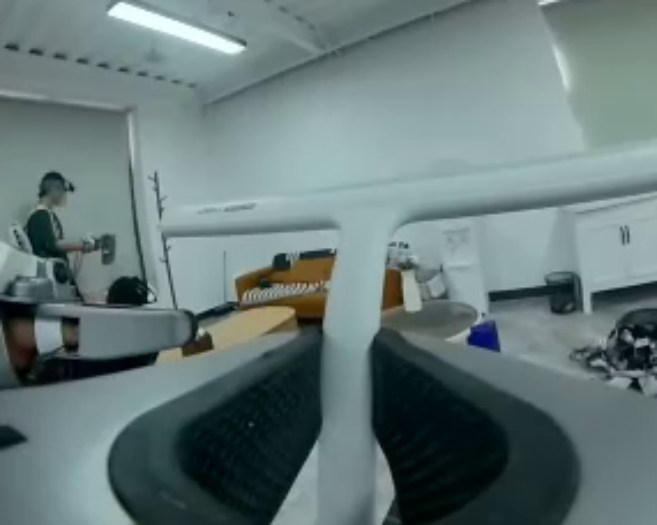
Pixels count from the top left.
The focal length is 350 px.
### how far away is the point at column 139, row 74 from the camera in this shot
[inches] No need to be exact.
Depth: 132 inches.

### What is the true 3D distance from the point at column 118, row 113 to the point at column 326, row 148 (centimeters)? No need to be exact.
About 243 centimeters, straight-line.

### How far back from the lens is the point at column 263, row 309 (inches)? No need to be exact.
I'd estimate 103 inches.

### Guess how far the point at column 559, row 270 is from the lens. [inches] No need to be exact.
Its depth is about 109 inches.

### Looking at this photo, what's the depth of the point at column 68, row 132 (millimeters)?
2991 millimeters or so.

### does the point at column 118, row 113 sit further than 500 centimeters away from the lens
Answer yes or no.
no

